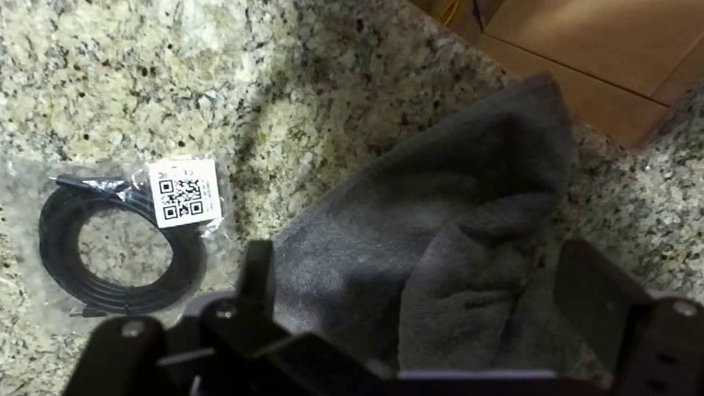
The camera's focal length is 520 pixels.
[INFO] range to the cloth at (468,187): 415 mm
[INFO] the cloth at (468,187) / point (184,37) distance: 241 mm
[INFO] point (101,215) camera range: 428 mm
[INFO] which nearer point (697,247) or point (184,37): Point (184,37)
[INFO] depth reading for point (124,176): 402 mm
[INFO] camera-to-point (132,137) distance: 403 mm
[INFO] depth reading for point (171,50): 380 mm
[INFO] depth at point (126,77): 386 mm
